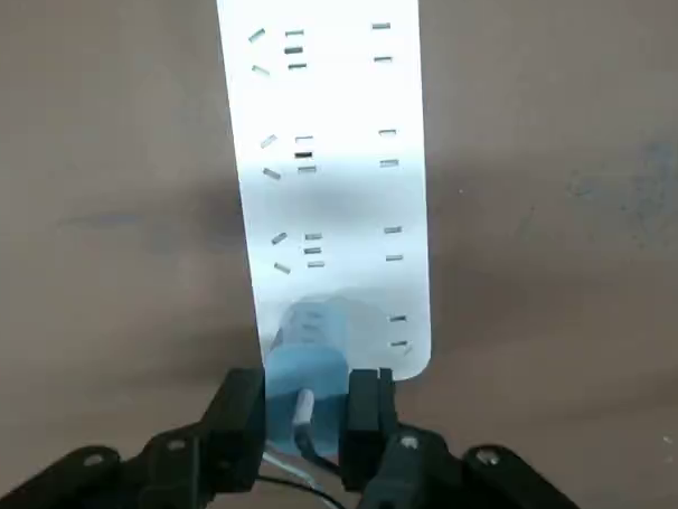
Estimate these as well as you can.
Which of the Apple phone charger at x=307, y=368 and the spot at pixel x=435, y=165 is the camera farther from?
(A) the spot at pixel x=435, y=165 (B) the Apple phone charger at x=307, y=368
A
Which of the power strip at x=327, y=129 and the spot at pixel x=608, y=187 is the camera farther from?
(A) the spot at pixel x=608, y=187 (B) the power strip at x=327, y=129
A
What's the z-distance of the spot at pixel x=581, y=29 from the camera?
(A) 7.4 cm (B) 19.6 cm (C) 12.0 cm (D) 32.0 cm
B
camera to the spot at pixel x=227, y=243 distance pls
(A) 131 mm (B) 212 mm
B
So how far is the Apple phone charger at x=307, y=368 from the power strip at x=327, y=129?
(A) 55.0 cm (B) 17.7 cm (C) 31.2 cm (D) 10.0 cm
D
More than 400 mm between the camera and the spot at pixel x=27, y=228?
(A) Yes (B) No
B
